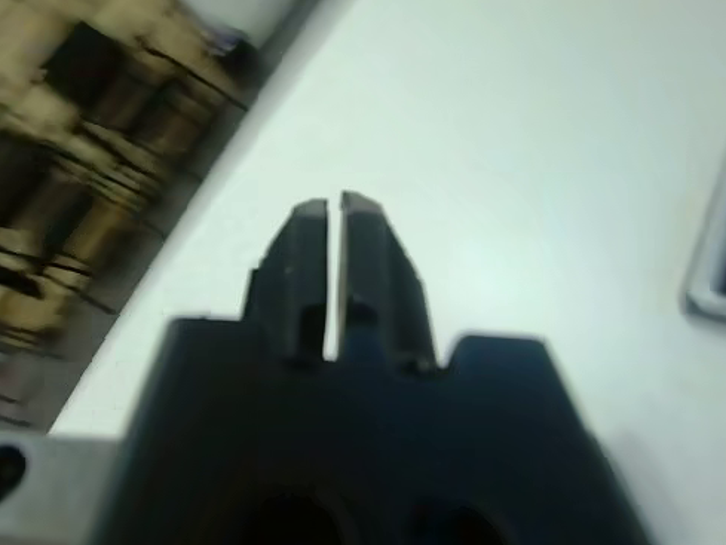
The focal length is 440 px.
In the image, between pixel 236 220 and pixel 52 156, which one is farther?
pixel 52 156

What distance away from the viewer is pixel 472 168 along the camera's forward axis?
0.375 meters

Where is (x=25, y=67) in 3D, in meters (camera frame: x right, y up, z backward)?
(-1.876, 1.140, -2.234)

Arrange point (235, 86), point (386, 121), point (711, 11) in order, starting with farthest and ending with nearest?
point (235, 86) > point (386, 121) > point (711, 11)

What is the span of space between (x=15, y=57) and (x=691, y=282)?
121.71 inches

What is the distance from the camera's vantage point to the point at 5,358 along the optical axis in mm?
2484

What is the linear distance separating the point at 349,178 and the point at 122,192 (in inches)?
100.55

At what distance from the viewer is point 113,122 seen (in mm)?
2377

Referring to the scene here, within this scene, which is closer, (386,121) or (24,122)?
(386,121)

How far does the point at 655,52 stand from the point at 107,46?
2703mm

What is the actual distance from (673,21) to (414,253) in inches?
10.24

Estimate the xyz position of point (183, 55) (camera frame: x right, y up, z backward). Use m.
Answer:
(-1.159, 1.401, -2.677)

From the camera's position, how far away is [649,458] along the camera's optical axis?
227mm

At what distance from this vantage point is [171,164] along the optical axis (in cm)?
261.8

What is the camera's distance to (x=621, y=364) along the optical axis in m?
0.251

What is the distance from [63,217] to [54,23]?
110.0 cm

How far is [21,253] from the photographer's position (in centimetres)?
227.2

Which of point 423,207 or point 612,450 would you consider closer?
point 612,450

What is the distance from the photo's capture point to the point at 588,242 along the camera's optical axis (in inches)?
11.46

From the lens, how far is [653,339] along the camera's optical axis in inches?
9.75

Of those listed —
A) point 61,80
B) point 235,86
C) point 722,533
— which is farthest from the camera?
point 235,86

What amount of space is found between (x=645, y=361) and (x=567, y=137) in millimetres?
174

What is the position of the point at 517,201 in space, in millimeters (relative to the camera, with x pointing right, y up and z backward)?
(115, 54, -335)
